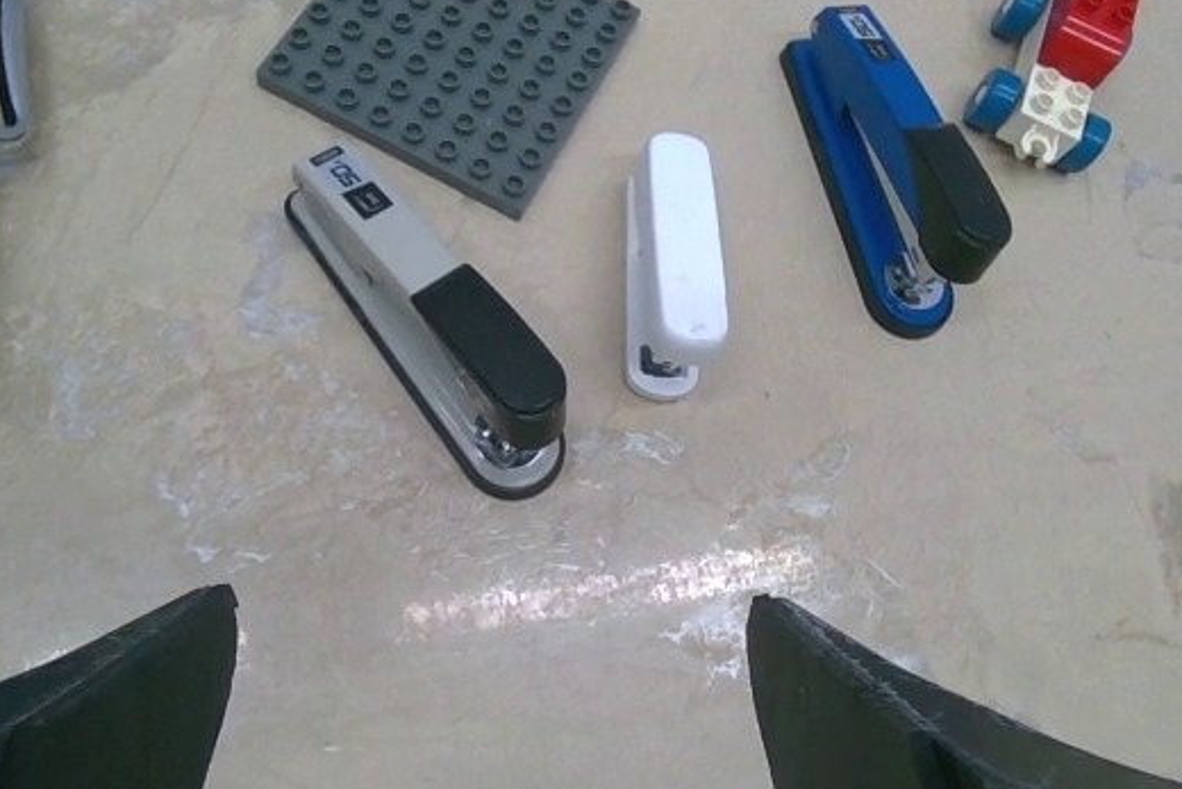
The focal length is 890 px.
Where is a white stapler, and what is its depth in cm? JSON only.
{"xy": [673, 242], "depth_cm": 33.6}
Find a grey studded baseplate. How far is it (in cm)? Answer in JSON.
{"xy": [451, 48], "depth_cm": 39.1}
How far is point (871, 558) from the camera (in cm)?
36.3
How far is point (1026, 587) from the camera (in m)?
0.370
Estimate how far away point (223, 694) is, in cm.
14.1
